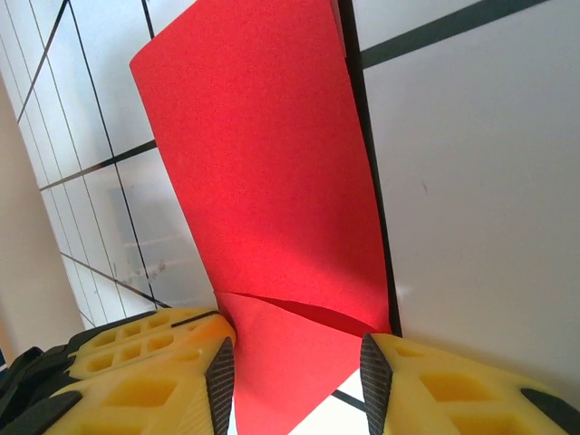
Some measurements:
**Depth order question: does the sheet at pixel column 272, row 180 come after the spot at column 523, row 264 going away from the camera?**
yes

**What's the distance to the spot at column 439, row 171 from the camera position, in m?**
0.075 metres from the camera.

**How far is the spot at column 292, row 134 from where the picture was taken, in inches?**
About 4.1 inches.

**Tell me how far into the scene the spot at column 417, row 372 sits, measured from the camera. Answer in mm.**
Maybe 69 millimetres.

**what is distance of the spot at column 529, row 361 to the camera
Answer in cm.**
It's roughly 7.2 centimetres from the lens.

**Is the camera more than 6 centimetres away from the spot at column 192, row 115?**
yes

